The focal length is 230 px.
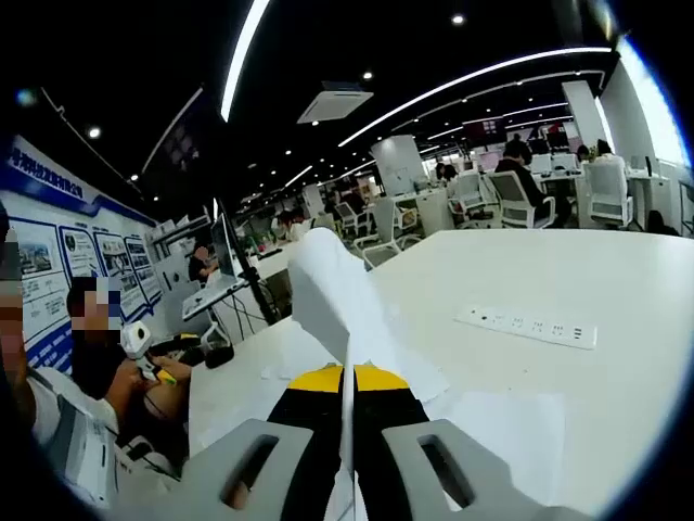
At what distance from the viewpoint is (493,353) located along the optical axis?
11.27 inches

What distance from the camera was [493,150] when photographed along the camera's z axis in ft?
7.075

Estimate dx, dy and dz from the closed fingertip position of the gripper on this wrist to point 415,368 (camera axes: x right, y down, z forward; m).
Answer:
(0.100, 0.115, 0.205)

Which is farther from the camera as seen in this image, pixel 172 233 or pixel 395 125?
pixel 395 125

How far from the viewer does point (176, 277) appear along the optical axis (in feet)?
11.403

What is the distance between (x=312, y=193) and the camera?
199.17 inches

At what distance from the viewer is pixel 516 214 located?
5.408 feet

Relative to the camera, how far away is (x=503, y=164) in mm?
1498

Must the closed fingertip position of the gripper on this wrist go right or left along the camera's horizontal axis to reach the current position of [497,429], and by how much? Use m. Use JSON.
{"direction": "right", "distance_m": 0.165}

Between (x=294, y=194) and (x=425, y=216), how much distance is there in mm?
3264

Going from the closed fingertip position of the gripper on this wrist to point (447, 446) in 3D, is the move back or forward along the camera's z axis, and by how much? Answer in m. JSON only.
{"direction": "back", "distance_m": 0.080}

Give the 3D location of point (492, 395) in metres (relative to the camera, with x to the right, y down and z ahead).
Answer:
(0.193, 0.175, 0.219)

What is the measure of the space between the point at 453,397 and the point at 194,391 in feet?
1.880

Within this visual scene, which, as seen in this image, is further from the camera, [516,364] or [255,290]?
[255,290]

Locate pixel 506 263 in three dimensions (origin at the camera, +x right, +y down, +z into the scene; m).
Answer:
(0.446, -0.001, 0.525)

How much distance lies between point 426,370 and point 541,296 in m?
0.293

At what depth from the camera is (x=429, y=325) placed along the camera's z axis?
1.401ft

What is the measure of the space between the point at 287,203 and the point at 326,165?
133.2 centimetres

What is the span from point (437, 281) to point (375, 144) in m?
5.230

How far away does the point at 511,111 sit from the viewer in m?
3.620

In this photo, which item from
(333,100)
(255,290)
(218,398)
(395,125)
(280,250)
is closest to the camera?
(218,398)

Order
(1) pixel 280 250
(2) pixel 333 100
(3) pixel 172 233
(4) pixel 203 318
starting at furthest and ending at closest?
(3) pixel 172 233 > (2) pixel 333 100 > (1) pixel 280 250 > (4) pixel 203 318

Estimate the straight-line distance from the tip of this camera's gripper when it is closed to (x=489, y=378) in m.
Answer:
0.250

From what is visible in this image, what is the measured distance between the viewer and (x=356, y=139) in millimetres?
5023

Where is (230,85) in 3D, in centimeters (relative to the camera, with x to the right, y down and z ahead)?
(-115.5, -176.6, 151.7)

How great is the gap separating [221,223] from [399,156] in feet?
16.642

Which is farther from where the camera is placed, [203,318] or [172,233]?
[172,233]
